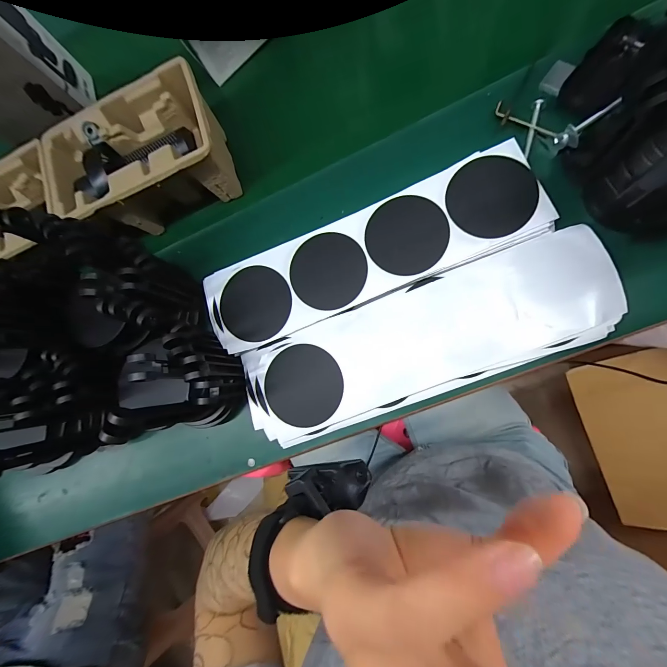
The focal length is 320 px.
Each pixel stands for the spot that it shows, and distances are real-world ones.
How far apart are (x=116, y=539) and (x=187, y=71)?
2.858 ft

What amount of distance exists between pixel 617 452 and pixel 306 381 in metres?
0.698

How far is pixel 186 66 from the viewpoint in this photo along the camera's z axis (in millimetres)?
390

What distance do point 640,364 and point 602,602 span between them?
0.653m

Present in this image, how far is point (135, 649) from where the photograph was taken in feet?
2.205

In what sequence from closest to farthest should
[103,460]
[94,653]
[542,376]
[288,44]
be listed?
1. [103,460]
2. [288,44]
3. [94,653]
4. [542,376]

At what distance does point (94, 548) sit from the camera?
2.142ft

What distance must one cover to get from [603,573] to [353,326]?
0.912 ft

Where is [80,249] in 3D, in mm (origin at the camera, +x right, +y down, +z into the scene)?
(-243, -81, 305)

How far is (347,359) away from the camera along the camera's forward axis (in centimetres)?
37.3

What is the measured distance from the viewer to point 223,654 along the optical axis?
239 millimetres

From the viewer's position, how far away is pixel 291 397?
0.374 meters

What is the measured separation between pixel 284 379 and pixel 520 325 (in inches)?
10.70

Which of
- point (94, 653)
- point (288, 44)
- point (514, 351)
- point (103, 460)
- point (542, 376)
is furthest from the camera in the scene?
point (542, 376)

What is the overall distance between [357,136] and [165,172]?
0.443m

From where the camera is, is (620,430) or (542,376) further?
(542,376)

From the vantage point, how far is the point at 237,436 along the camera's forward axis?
42.3 centimetres

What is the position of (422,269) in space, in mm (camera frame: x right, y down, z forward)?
(104, -74, 368)

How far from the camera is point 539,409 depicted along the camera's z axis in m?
1.002

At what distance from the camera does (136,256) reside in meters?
0.357

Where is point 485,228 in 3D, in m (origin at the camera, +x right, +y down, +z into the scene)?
(0.170, -0.118, 0.355)

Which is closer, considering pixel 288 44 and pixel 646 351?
pixel 288 44

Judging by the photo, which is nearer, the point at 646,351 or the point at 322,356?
the point at 322,356
